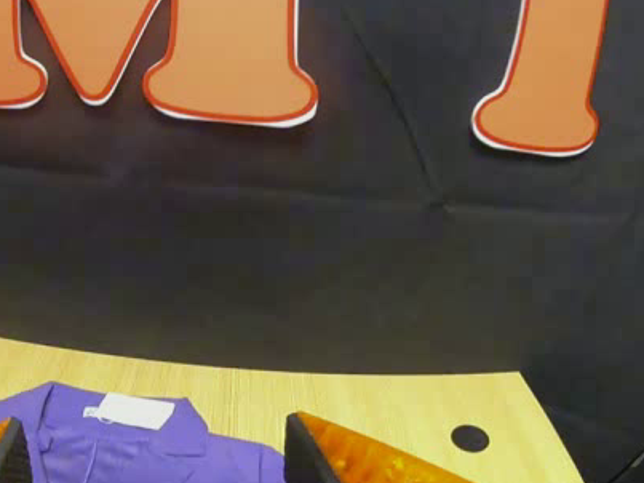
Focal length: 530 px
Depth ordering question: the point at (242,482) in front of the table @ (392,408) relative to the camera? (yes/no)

Yes.

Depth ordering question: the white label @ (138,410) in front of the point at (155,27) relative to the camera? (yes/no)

No.

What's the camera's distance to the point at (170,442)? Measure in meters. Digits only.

0.502

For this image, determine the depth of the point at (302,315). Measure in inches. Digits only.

24.1

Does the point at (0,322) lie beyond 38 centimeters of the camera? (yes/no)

Yes.

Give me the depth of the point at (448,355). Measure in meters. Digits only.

0.697

